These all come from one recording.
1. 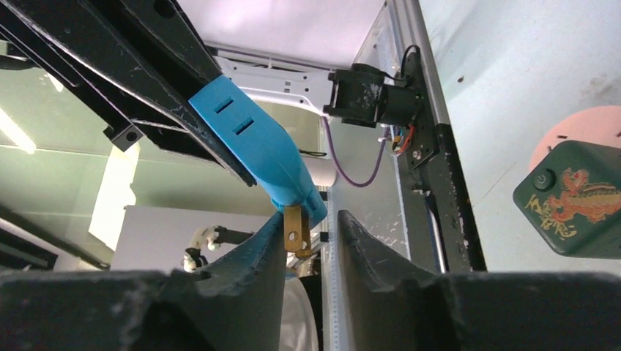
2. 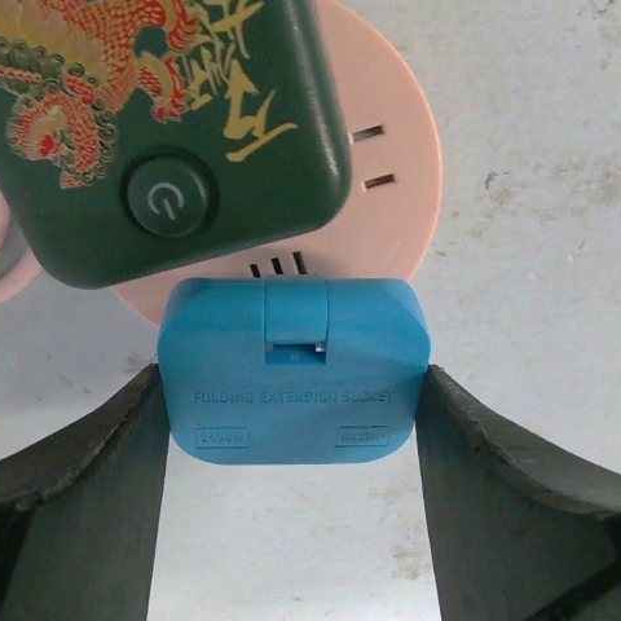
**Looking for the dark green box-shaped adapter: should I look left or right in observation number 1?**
Right

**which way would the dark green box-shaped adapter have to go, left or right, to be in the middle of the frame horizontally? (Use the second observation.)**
Right

